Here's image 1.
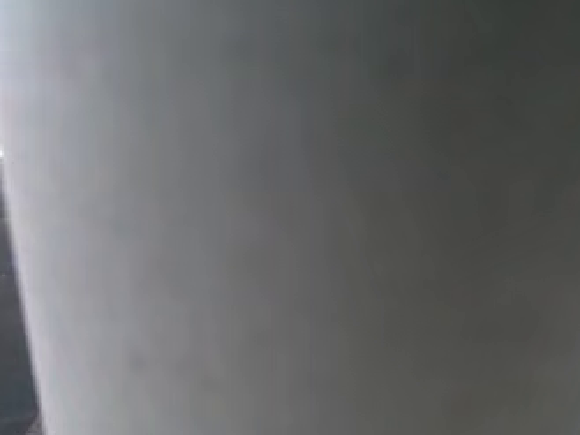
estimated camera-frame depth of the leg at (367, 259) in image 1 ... 50 mm
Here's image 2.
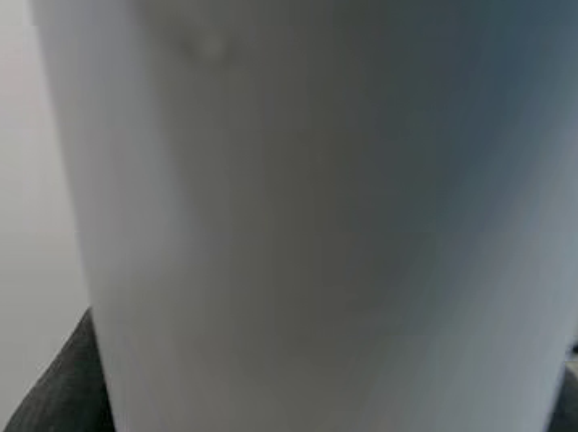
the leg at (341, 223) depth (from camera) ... 68 mm
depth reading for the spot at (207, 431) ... 66 mm
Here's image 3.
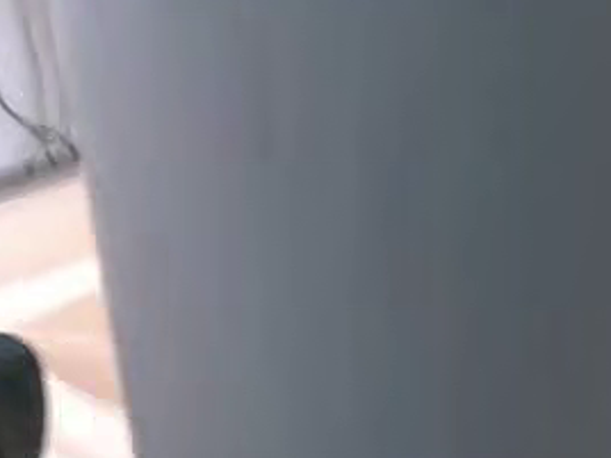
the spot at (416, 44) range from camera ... 48 mm
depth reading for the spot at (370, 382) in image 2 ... 66 mm
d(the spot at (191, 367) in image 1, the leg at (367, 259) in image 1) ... 16 mm
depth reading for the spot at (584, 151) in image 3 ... 50 mm
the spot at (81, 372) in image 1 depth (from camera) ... 58 mm
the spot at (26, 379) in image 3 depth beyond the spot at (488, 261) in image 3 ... 37 mm
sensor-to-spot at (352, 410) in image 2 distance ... 65 mm
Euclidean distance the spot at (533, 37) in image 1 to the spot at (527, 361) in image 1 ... 22 mm
